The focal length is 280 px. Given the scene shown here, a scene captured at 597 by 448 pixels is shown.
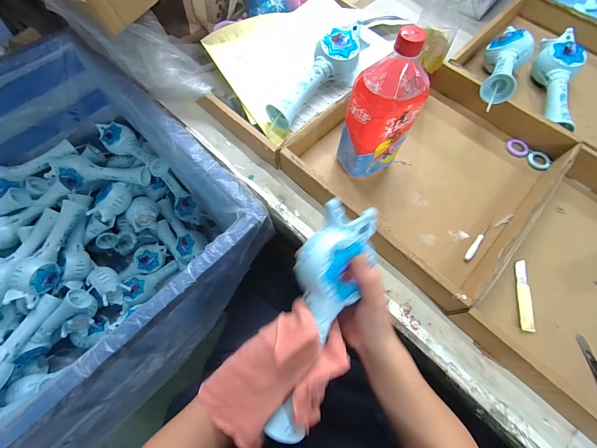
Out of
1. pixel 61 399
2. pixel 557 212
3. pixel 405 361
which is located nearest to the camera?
pixel 405 361

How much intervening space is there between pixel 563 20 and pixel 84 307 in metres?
1.233

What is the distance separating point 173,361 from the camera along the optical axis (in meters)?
0.541

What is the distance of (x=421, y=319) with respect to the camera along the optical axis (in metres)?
0.404

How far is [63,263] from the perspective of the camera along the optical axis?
640mm

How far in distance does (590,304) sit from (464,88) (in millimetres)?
411

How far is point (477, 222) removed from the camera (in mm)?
458

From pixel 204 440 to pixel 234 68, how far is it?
0.527 metres

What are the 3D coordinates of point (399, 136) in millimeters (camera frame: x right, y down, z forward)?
(147, -127, 411)

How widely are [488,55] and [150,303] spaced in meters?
0.755

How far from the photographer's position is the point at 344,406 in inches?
16.13

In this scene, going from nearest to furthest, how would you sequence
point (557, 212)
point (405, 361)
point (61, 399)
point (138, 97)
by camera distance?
point (405, 361)
point (61, 399)
point (557, 212)
point (138, 97)

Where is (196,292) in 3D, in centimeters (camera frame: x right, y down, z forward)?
(-16.8, 11.3, 46.9)

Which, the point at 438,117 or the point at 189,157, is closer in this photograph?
the point at 189,157

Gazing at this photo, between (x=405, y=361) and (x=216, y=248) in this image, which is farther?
(x=216, y=248)

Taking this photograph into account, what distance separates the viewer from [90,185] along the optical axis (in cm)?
70.8

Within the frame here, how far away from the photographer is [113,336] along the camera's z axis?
1.216ft

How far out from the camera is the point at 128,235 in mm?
781

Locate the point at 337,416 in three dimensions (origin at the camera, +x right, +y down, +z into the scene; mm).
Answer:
(54, 268, 394)

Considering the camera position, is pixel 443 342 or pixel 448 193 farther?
pixel 448 193

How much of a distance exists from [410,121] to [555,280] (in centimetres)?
32.7

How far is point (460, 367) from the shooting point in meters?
0.381

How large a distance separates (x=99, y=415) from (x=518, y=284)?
2.433ft
